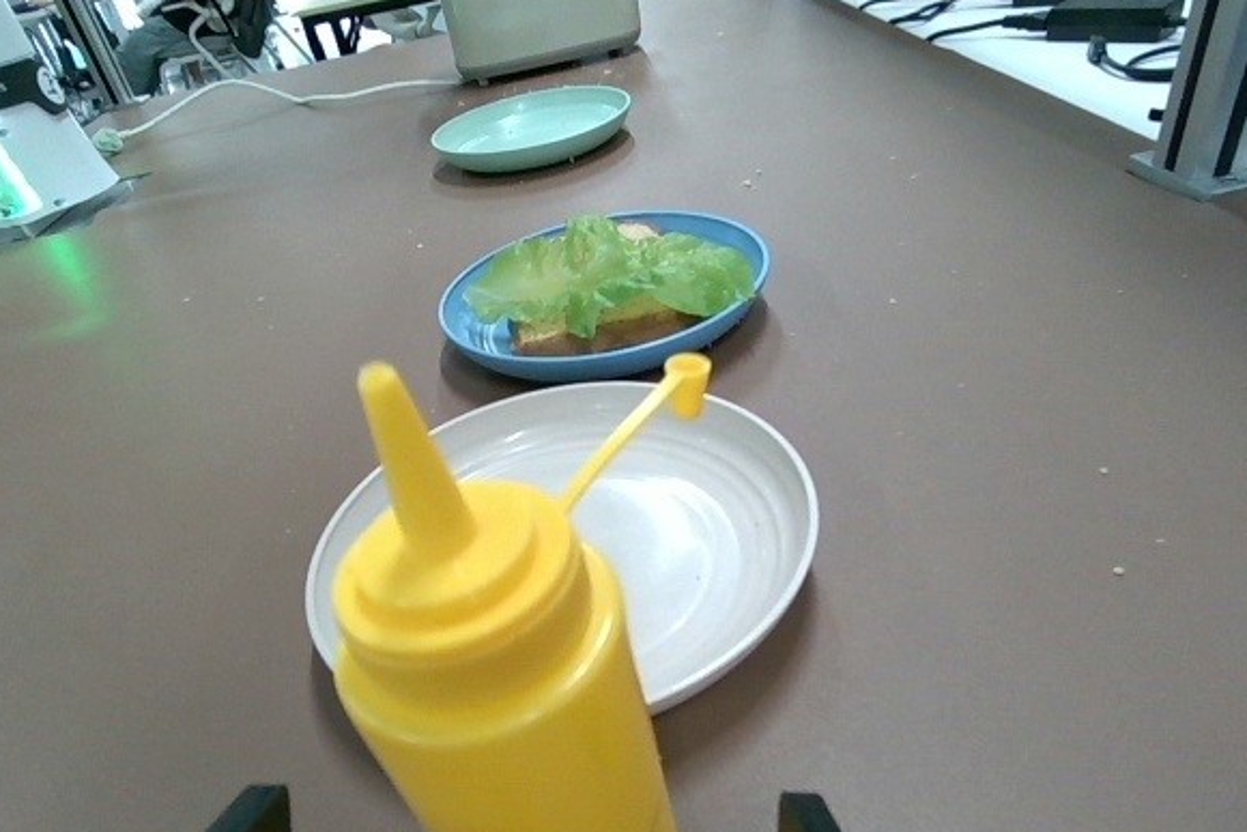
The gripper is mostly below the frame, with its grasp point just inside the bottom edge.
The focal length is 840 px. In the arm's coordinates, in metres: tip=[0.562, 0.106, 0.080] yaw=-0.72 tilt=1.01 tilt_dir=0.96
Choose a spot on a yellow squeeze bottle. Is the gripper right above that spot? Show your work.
Yellow squeeze bottle: pixel (489, 684)
Spot straight below the gripper: (541, 809)
Error right in the image ≈ 0.006 m (measured parallel to the ground, though from here the point appears left of the landing spot)
Error up in the image ≈ -0.016 m (measured parallel to the ground, though from here the point appears above the landing spot)
Image right, in the arm's axes = (cos(yaw), sin(yaw)) = (cos(-0.72), sin(-0.72)) = (0.752, -0.659)
Image up, in the arm's axes = (-sin(yaw), cos(yaw)) = (0.659, 0.752)
Move = error right · image right + error up · image up = 0.006 · (0.752, -0.659) + (-0.016) · (0.659, 0.752) = (-0.006, -0.016) m
Goal = tip + move = (0.562, 0.106) + (-0.006, -0.016) = (0.556, 0.090) m
Length of the move = √((-0.006)² + (-0.016)²) = 0.017 m
Lined up (within 0.02 m)? 0.017 < 0.02, so yes
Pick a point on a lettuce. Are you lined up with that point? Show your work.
Lettuce: pixel (570, 276)
Spot straight below the gripper: (541, 809)
Error right in the image ≈ -0.007 m (measured parallel to the ground, though from here the point appears right of the landing spot)
Error up in the image ≈ 0.364 m
Image right, in the arm's axes = (cos(yaw), sin(yaw)) = (cos(-0.72), sin(-0.72)) = (0.752, -0.659)
Image up, in the arm's axes = (-sin(yaw), cos(yaw)) = (0.659, 0.752)
Move = error right · image right + error up · image up = -0.007 · (0.752, -0.659) + 0.364 · (0.659, 0.752) = (0.235, 0.278) m
Goal = tip + move = (0.562, 0.106) + (0.235, 0.278) = (0.797, 0.384) m
Length of the move = √(0.235² + 0.278²) = 0.364 m
Lined up (within 0.02 m)? 0.364 ≥ 0.02, so no
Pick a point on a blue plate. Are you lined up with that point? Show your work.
Blue plate: pixel (484, 342)
Spot straight below the gripper: (541, 809)
Error right in the image ≈ -0.061 m
Error up in the image ≈ 0.339 m
Image right, in the arm's axes = (cos(yaw), sin(yaw)) = (cos(-0.72), sin(-0.72)) = (0.752, -0.659)
Image up, in the arm's axes = (-sin(yaw), cos(yaw)) = (0.659, 0.752)
Move = error right · image right + error up · image up = -0.061 · (0.752, -0.659) + 0.339 · (0.659, 0.752) = (0.178, 0.295) m
Goal = tip + move = (0.562, 0.106) + (0.178, 0.295) = (0.740, 0.401) m
Length of the move = √(0.178² + 0.295²) = 0.345 m
Lined up (within 0.02 m)? 0.345 ≥ 0.02, so no
